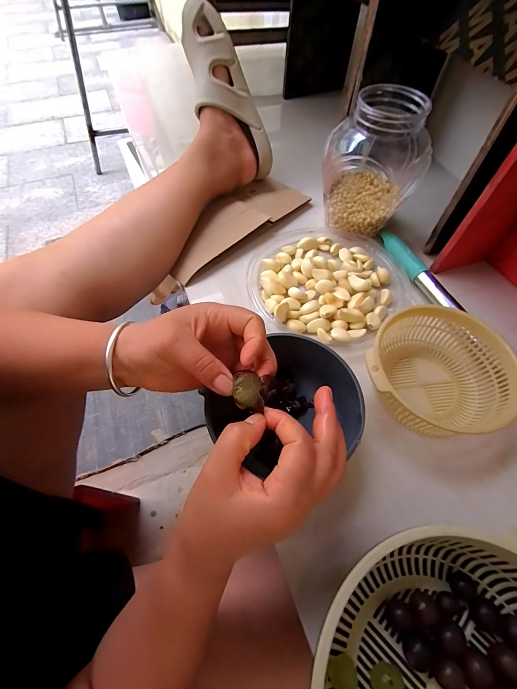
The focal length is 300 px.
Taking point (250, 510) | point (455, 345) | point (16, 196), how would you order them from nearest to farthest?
1. point (250, 510)
2. point (455, 345)
3. point (16, 196)

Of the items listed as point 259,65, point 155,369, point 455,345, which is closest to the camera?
point 155,369

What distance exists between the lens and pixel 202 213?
0.52 meters

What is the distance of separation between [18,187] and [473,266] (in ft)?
6.18

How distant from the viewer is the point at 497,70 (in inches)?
16.27

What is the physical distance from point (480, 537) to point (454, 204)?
0.42 metres

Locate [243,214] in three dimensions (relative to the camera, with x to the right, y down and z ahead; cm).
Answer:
(-2.6, -22.8, 53.1)

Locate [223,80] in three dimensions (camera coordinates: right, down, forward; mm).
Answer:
(-58, -433, 498)

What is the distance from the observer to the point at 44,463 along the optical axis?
413mm

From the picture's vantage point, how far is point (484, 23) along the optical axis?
1.348 feet

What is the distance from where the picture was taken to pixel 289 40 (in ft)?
2.37

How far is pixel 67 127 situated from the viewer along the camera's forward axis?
1.74m

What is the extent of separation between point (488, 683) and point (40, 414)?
52.4 cm

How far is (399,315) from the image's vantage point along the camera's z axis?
1.210 ft

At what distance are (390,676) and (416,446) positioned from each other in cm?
19.5

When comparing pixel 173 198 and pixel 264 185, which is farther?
pixel 264 185

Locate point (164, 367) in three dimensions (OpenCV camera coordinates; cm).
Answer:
(-7.5, 1.9, 24.2)

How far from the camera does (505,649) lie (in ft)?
0.79

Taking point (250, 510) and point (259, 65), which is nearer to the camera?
point (250, 510)

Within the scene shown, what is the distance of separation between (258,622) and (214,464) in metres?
0.26

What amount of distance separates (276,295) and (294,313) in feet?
0.13

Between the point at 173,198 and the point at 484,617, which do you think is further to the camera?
the point at 173,198

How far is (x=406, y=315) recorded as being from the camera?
14.71 inches
